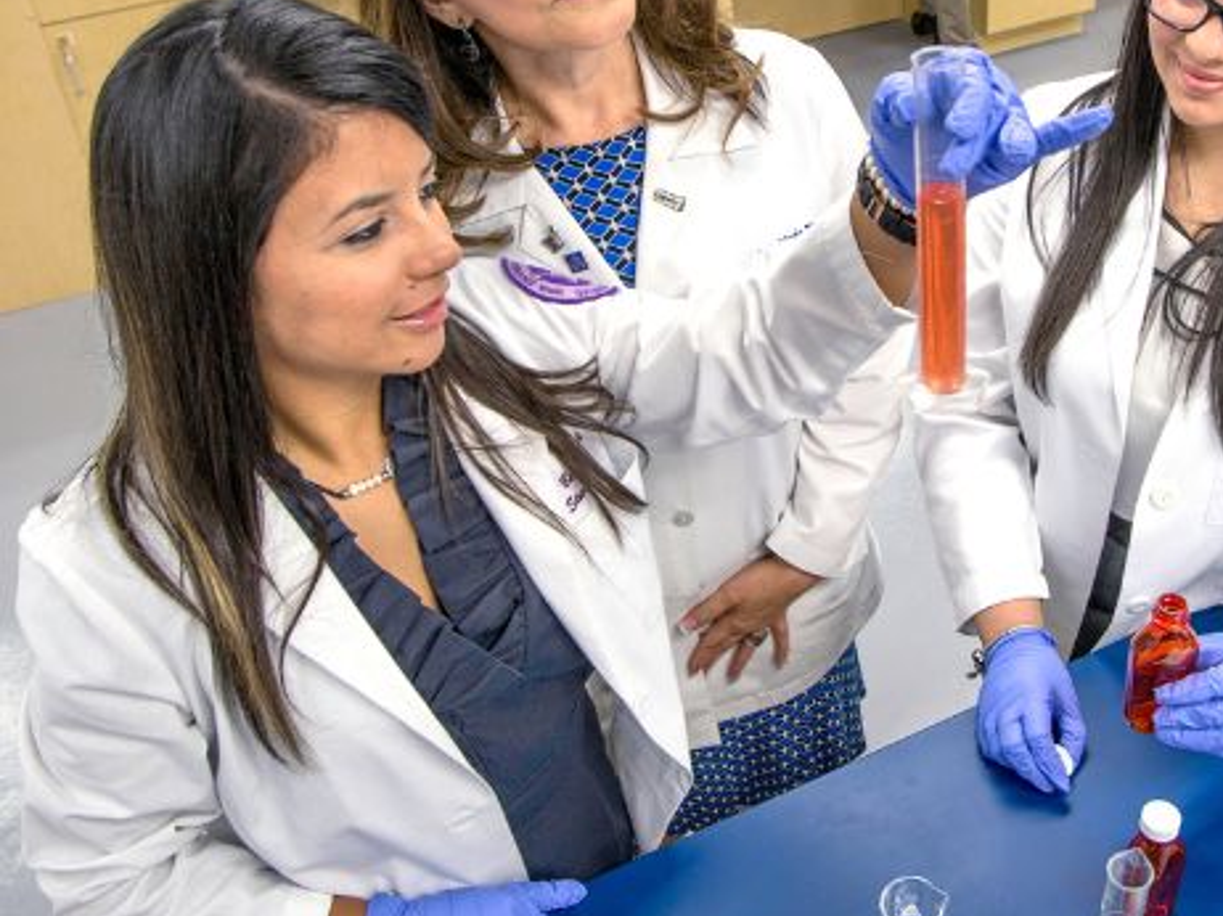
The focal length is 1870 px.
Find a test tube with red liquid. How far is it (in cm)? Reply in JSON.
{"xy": [938, 226], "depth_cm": 108.1}
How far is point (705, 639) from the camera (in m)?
1.463
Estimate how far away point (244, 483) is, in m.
1.063
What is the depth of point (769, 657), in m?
1.497
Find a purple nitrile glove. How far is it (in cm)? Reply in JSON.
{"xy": [972, 125], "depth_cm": 103.9}
